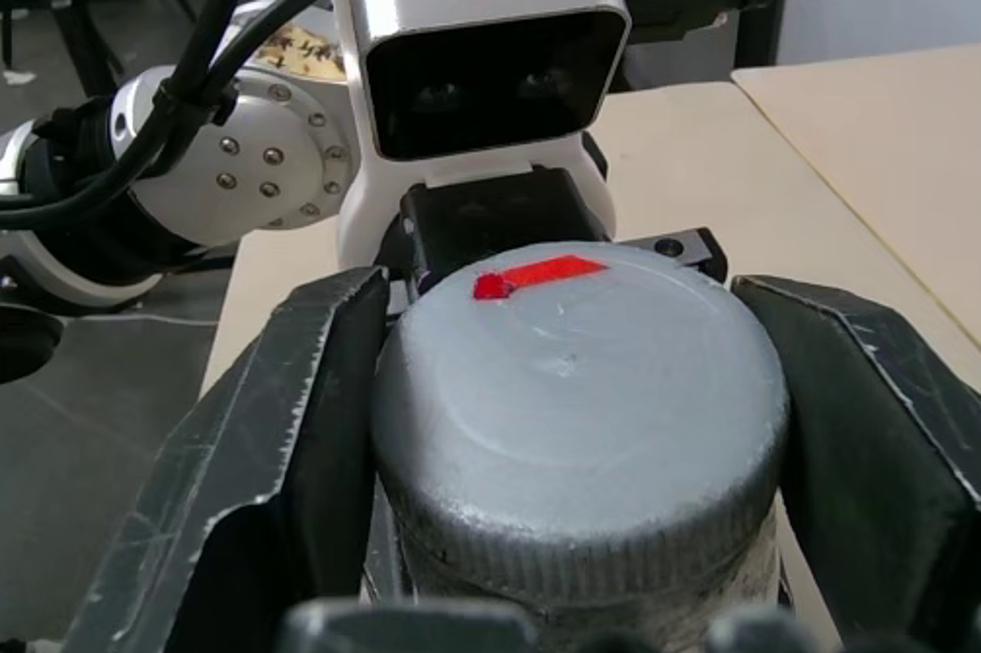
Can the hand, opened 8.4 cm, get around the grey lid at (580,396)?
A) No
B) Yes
B)
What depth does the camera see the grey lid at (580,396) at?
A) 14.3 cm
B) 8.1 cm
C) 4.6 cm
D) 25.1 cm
B)
